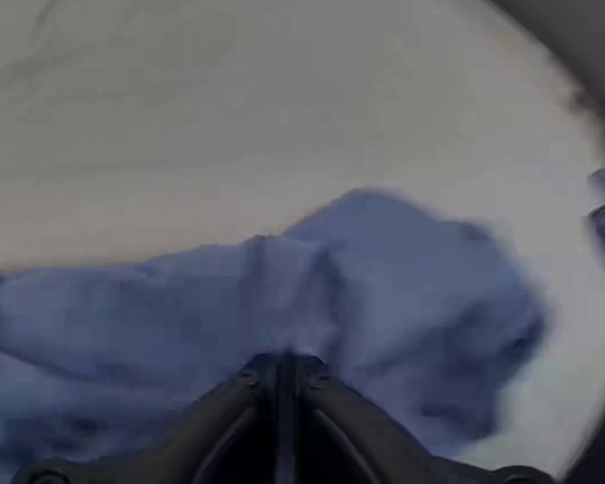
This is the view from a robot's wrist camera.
Q: Compare the spot at x=207, y=106 with the spot at x=156, y=154: which one is closer to the camera?
A: Of the spot at x=207, y=106 and the spot at x=156, y=154, the shallower in depth is the spot at x=156, y=154.
Q: For my depth test, please say which of the spot at x=151, y=217 and the spot at x=291, y=53 is the farther object.
A: Given the spot at x=151, y=217 and the spot at x=291, y=53, the farther one from the lens is the spot at x=291, y=53.
Q: Tell me how far into the scene the spot at x=539, y=70 sits, measured from the camera. I need it in millimetres.
A: The spot at x=539, y=70 sits 480 mm from the camera.
Q: Does the spot at x=160, y=150 sit beyond the 300 mm mark from the camera? (yes/no)
A: No
Q: In this picture, how far from the camera is the spot at x=400, y=193? I need it in millimetres.
A: The distance between the lens and the spot at x=400, y=193 is 205 mm.
